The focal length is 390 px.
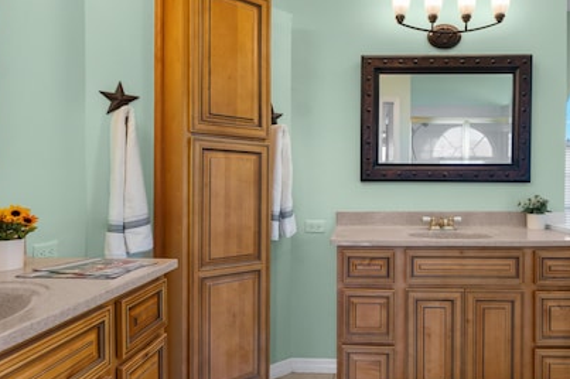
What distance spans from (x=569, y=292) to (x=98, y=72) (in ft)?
8.58

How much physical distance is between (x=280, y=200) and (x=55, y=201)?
1086mm

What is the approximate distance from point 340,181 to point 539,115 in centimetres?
139

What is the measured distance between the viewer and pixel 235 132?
2087mm

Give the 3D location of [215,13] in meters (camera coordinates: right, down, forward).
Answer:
(-0.33, -0.88, 2.02)

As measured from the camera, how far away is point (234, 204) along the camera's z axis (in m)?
2.11

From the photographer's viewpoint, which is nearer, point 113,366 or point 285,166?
point 113,366

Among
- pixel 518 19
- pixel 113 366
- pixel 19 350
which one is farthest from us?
pixel 518 19

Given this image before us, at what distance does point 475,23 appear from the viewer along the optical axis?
2385 millimetres

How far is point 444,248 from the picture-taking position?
1.94 metres

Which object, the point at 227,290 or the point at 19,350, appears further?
the point at 227,290

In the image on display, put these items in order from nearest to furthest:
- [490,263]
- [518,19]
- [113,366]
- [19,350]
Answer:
[19,350]
[113,366]
[490,263]
[518,19]

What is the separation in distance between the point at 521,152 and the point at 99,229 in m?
2.47

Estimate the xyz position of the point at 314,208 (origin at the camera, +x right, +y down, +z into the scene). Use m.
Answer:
(0.22, 0.13, 2.66)

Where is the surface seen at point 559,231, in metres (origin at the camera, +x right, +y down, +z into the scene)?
(1.63, 0.25, 2.11)

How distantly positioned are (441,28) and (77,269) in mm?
2321

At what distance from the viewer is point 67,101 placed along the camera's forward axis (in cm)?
197

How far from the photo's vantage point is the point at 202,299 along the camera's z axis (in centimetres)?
203

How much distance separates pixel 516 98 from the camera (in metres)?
2.33

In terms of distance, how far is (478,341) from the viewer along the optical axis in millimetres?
1917

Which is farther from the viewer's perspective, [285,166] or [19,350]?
[285,166]

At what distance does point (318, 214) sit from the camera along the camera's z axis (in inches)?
105

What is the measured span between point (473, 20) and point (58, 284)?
2.58m
